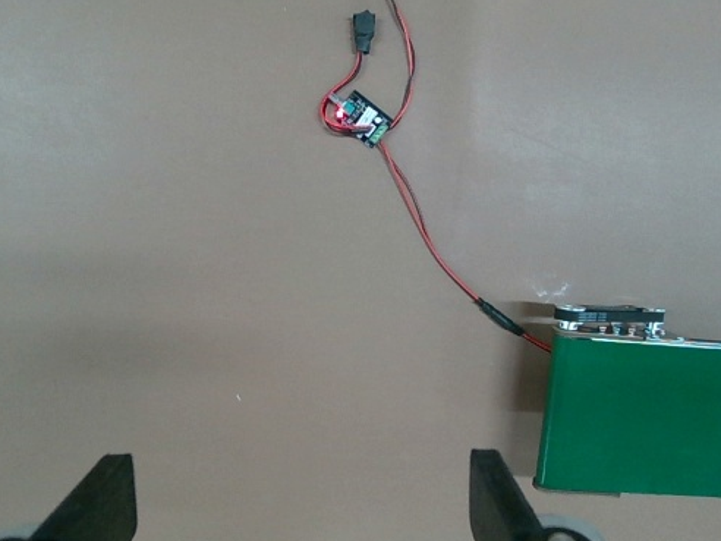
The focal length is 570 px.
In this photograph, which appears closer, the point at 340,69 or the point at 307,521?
the point at 340,69

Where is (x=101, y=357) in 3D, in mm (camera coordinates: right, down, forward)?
(-263, 88, 571)

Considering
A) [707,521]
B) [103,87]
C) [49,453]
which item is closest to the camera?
[103,87]

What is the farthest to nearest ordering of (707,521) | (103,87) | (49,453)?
(707,521) > (49,453) > (103,87)

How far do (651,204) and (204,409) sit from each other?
0.510 metres

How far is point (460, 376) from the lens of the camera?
60.4 centimetres

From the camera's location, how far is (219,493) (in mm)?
601

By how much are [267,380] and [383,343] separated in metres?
0.125

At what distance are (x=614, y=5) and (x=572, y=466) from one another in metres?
0.456

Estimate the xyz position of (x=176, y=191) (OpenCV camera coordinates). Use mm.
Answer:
(-182, -79, 554)

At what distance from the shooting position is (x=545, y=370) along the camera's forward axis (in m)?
0.610

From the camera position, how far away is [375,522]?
2.032 feet

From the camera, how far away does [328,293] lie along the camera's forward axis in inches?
22.85

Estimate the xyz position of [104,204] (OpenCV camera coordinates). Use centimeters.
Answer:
(-25.3, -6.5, 55.0)

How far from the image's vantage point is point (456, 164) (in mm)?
572

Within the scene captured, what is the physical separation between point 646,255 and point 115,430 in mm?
583

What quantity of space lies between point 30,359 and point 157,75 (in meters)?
0.314

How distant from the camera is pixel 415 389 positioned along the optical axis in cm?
60.2

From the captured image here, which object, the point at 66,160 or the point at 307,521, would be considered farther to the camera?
the point at 307,521

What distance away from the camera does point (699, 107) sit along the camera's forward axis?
58.4 cm

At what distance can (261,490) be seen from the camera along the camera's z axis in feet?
1.981

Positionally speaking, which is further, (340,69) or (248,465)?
(248,465)

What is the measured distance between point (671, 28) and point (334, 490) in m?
0.589
